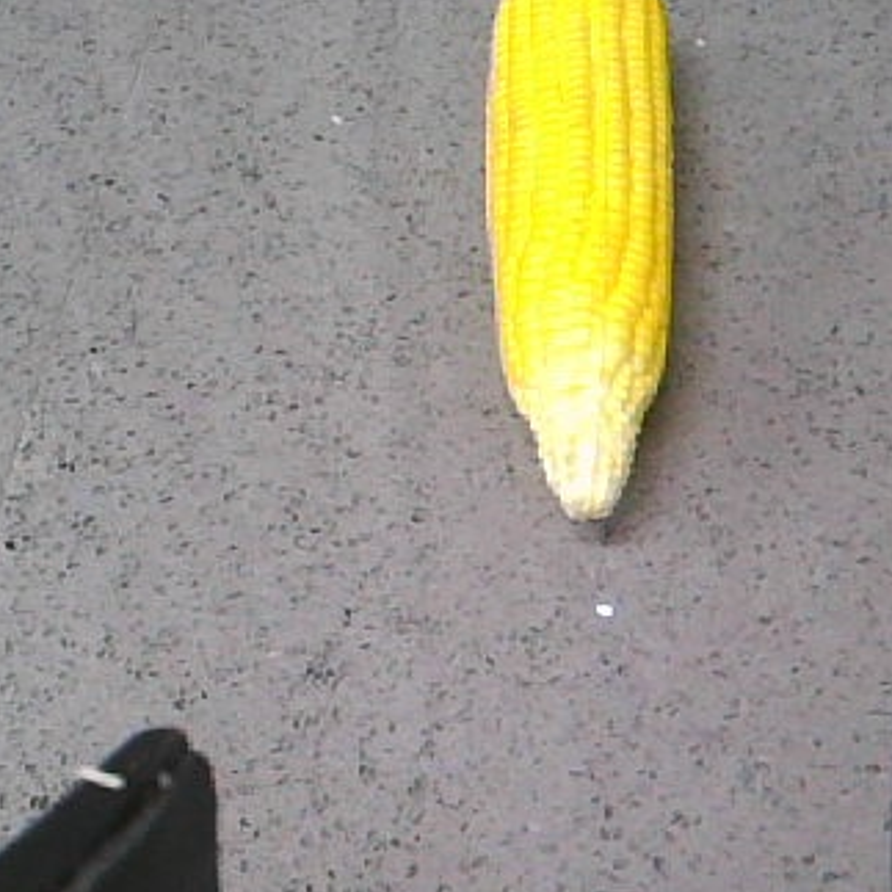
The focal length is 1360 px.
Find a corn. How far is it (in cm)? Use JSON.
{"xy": [581, 202], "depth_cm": 33.7}
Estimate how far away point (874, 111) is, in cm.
42.4
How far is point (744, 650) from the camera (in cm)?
31.6
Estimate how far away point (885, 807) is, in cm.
29.4
